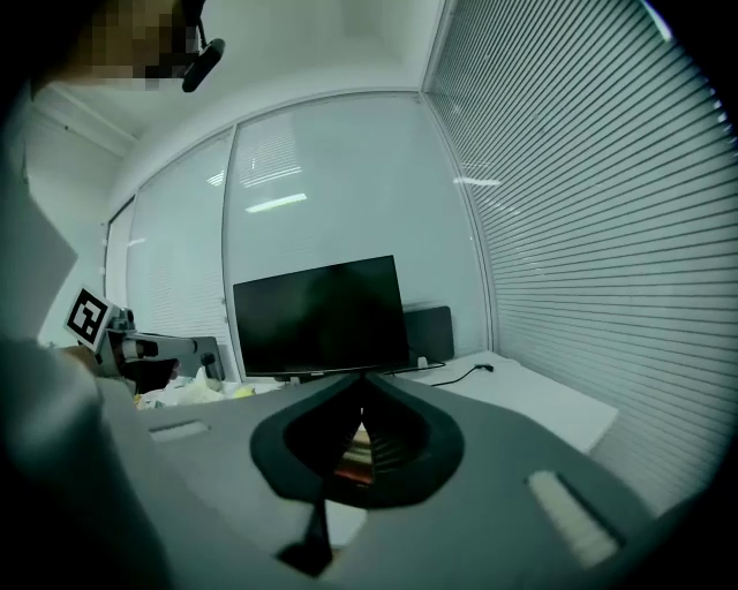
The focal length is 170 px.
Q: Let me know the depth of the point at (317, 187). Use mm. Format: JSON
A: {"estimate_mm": 703}
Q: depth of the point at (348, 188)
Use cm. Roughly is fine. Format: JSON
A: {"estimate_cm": 70}
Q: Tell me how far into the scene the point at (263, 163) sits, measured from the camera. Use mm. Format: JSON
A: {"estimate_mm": 703}
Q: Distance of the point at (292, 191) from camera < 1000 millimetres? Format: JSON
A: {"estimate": true}
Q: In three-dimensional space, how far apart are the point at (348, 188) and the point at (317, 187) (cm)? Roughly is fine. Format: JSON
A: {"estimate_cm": 14}
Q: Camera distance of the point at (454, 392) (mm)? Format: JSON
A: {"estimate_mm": 460}
